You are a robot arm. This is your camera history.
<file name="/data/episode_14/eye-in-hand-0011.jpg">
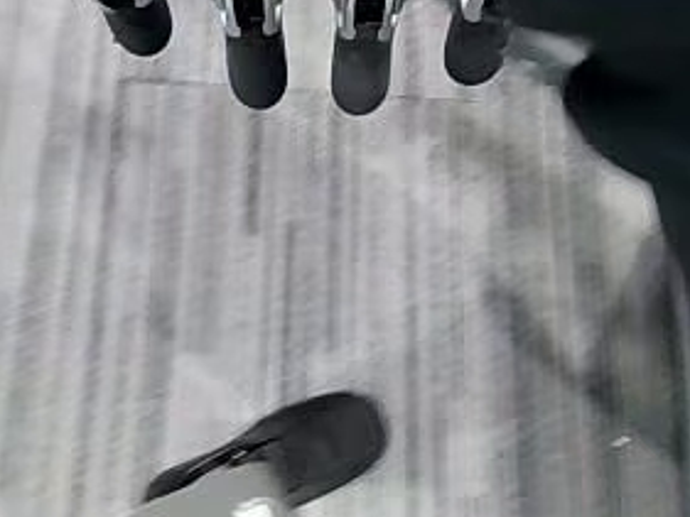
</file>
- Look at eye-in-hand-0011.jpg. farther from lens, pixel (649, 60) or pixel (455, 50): pixel (455, 50)
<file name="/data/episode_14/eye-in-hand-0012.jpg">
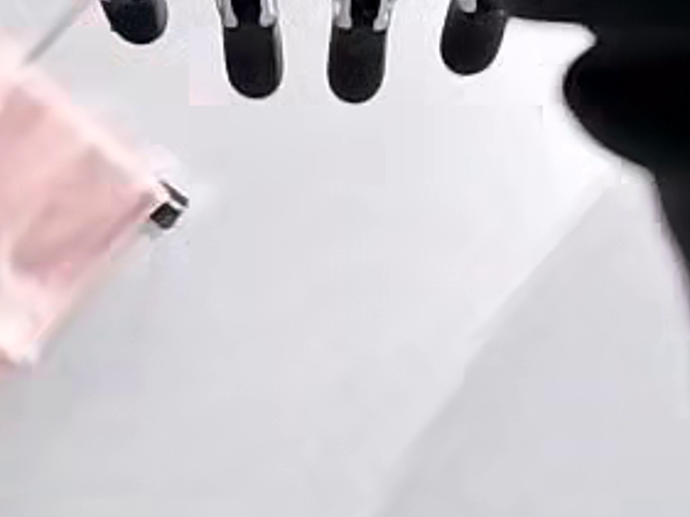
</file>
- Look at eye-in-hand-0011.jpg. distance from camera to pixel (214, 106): 62.5 cm
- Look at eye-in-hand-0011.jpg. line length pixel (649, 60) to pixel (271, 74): 12.6 cm
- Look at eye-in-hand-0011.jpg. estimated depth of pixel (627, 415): 59.9 cm
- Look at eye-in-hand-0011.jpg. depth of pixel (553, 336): 60.3 cm
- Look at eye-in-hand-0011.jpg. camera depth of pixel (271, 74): 18.4 cm
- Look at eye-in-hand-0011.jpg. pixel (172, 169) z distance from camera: 61.5 cm
